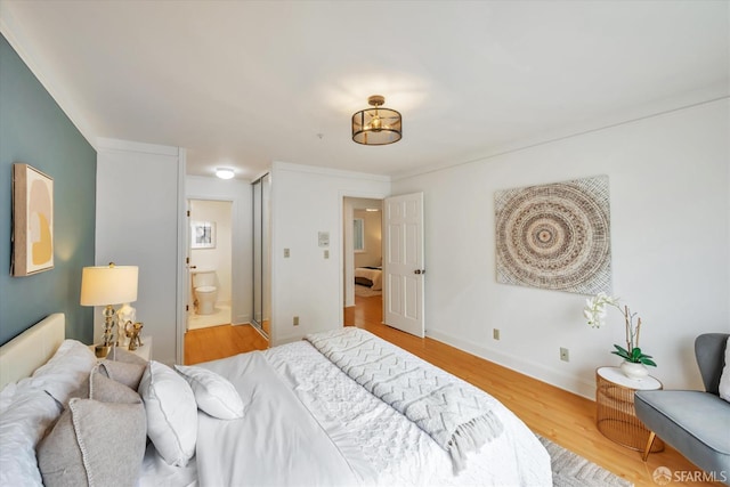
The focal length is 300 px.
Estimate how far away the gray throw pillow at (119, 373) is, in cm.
127.8
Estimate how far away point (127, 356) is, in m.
1.596
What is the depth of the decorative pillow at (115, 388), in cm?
109.4
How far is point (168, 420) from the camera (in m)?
1.135
